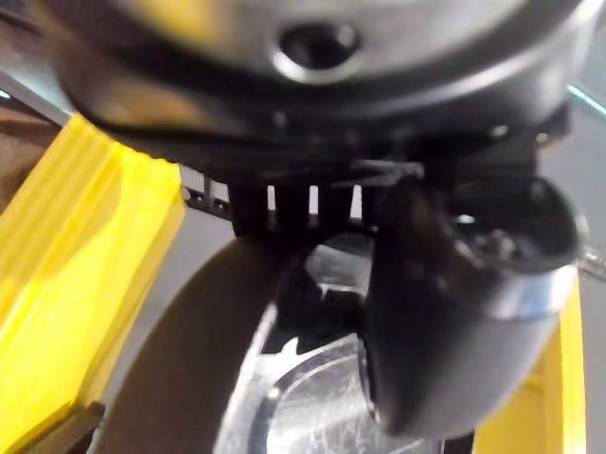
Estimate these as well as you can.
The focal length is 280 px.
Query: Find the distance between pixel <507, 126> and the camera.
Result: 4.8cm or so.
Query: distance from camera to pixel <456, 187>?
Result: Roughly 5.2cm.
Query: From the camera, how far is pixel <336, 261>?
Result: Approximately 8.8cm.
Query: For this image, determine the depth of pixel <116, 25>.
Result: About 4.0cm from the camera.
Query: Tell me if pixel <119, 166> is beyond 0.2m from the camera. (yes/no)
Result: yes
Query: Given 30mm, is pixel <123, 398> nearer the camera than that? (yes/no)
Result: no
